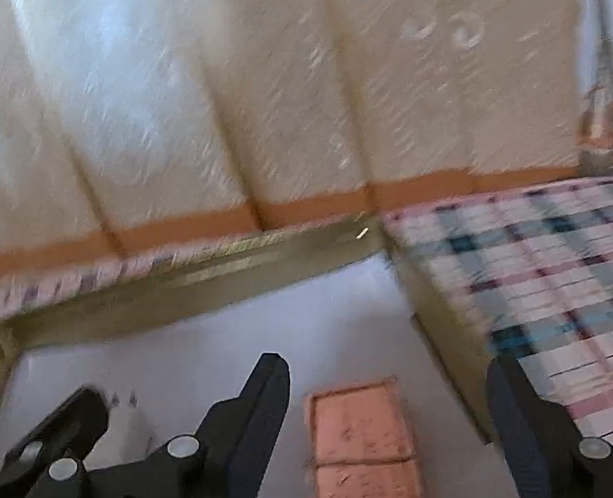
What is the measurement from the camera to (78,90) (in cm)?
31.4

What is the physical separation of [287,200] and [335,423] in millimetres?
236

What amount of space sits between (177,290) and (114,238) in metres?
0.172

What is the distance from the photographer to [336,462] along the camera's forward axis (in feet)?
0.489

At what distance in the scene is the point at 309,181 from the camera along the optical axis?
36.2 centimetres

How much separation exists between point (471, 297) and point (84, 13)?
0.358 m

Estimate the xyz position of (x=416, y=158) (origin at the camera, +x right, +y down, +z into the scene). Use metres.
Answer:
(0.090, -0.075, 0.344)

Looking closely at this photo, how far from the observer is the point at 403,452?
5.75 inches

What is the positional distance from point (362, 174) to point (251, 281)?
0.144 metres

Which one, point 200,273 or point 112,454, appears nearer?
point 112,454

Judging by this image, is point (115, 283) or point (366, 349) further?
point (115, 283)

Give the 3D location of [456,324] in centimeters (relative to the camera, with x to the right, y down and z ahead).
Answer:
(5.9, 3.0, 16.3)

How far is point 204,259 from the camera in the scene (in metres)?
0.264

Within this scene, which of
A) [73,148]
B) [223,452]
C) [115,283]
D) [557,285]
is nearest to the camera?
[223,452]

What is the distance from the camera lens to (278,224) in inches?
15.06

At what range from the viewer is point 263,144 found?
34.7cm

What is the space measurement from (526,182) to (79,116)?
1.328 ft

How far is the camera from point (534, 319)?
8.58 inches

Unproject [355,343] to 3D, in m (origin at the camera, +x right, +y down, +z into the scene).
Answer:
(0.026, 0.051, 0.228)

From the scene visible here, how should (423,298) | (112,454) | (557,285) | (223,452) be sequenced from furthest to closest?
(557,285), (423,298), (112,454), (223,452)

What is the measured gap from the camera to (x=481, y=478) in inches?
5.62

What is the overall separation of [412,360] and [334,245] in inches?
3.58

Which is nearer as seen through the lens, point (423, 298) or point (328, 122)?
point (423, 298)
